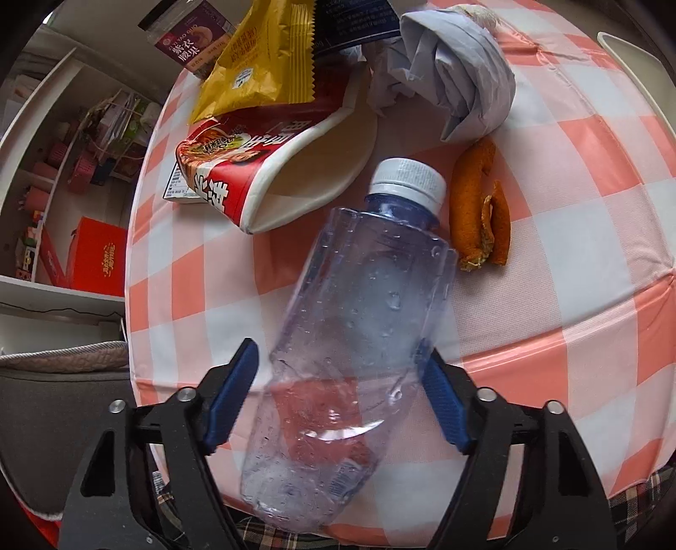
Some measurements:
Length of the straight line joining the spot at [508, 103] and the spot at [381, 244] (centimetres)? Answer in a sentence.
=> The distance of the spot at [508, 103] from the spot at [381, 244] is about 10.8 cm.
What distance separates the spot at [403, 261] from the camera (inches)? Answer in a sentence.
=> The z-distance from the camera to the spot at [403, 261] is 3.4 in.
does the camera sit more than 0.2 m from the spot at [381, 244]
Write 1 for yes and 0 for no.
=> 0
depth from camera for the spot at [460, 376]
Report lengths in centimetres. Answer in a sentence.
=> The spot at [460, 376] has a depth from the camera of 8.5 cm.
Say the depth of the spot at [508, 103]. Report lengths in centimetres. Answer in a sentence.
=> The depth of the spot at [508, 103] is 9.0 cm.
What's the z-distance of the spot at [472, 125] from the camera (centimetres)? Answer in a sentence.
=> From the lens, the spot at [472, 125] is about 9.4 cm away.
